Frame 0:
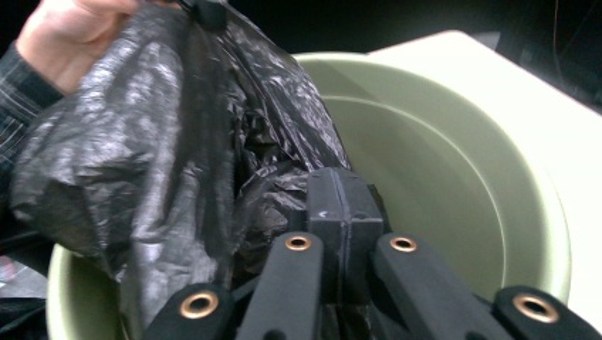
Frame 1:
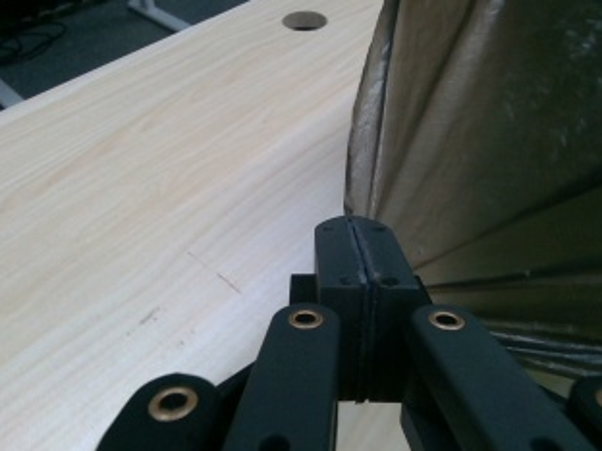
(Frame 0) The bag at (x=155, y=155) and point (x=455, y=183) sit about 0.168 m from each other.
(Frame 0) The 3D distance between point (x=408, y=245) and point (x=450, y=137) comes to 0.135 m.
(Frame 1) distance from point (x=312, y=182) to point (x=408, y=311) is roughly 0.226 m
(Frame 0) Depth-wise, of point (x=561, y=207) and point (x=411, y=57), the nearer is point (x=561, y=207).
